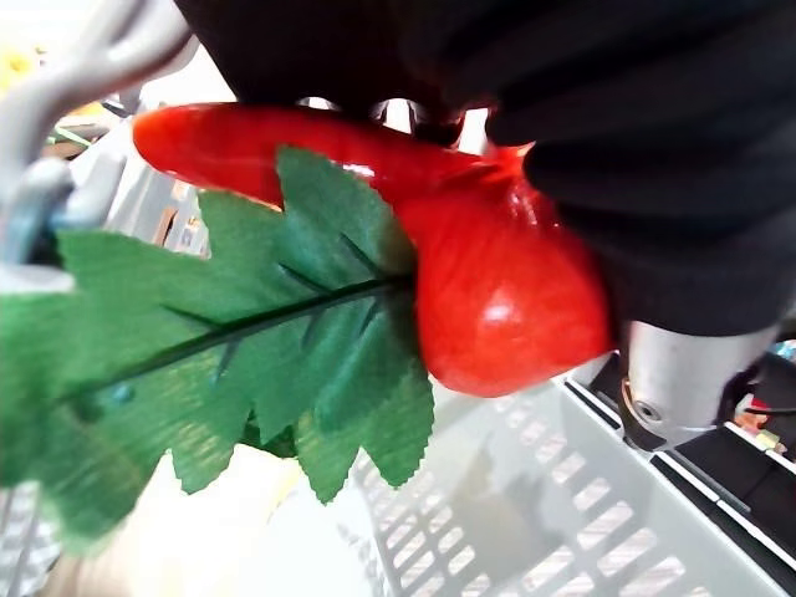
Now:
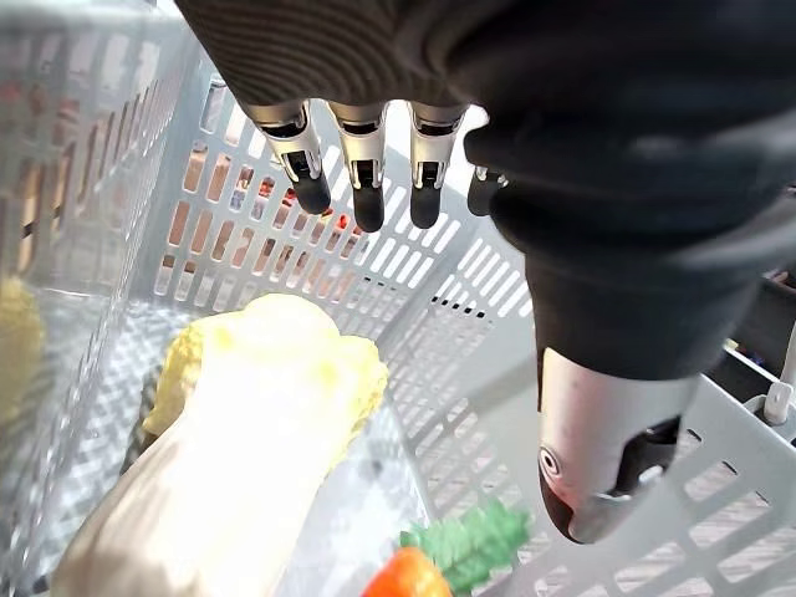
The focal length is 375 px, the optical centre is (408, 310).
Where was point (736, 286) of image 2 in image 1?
on the gripper
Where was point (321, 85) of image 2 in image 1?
on the gripper
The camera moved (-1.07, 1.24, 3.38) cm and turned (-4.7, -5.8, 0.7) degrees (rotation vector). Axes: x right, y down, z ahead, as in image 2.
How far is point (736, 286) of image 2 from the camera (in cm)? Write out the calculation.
Same point in image 1: it moves with the camera, so can't triangulate
Depth ≈ 6.1 cm
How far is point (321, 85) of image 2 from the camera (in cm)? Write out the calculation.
Same point in image 1: it moves with the camera, so can't triangulate
Depth ≈ 9.1 cm
